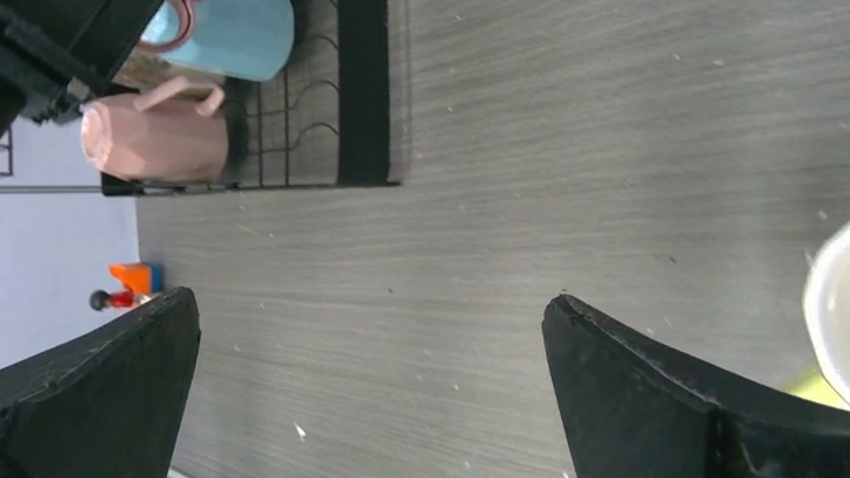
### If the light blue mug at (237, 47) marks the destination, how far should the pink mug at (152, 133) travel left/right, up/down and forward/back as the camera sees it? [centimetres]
Right by 8.7cm, then up by 5.9cm, then back by 5.1cm

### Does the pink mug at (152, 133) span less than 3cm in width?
No

